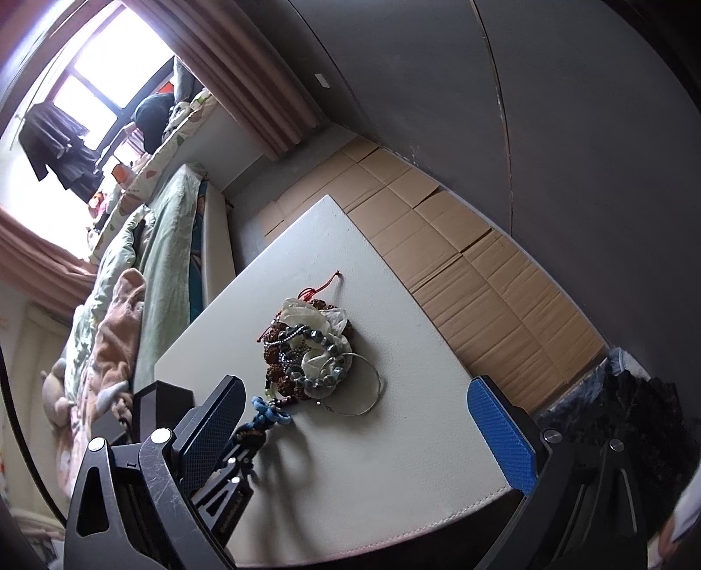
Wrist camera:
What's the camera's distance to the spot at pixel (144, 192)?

about 1225 millimeters

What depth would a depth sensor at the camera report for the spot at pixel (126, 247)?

about 691 millimeters

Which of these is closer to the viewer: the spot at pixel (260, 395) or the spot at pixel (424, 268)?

the spot at pixel (260, 395)

